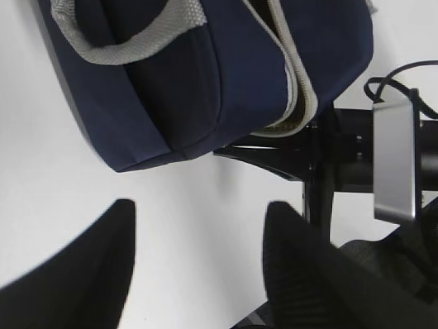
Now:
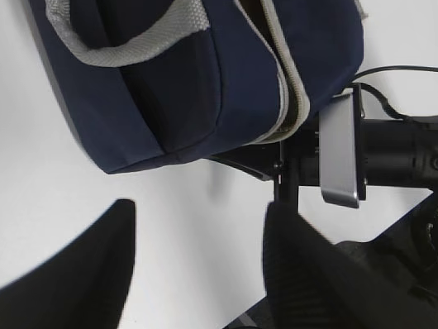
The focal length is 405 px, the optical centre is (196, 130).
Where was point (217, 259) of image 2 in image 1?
[226, 258]
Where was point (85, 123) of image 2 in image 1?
[93, 122]
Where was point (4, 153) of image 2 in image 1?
[13, 152]
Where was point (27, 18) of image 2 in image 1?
[35, 16]
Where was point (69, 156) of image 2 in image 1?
[77, 155]
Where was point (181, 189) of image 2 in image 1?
[189, 187]
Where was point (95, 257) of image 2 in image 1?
on the gripper
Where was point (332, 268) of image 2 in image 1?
on the gripper
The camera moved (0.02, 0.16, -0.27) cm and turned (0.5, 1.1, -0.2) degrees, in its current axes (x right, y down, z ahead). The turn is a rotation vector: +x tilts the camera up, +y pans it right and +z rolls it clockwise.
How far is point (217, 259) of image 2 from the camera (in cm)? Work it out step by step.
Same point in image 1: (226, 258)
Lens distortion: small
With the camera's turn undone = (226, 258) rotated by (-0.5, -1.1, 0.2) degrees = (218, 262)
Disparity in y = 262 - 259 = 3 px, too small to triangulate
Depth ≈ 41.6 cm
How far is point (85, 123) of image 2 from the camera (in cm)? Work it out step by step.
Same point in image 1: (93, 122)
Lens distortion: small
With the camera's turn undone = (93, 122) rotated by (-0.5, -1.1, 0.2) degrees = (85, 125)
Disparity in y = 125 - 123 = 2 px, too small to triangulate
Depth ≈ 34.1 cm
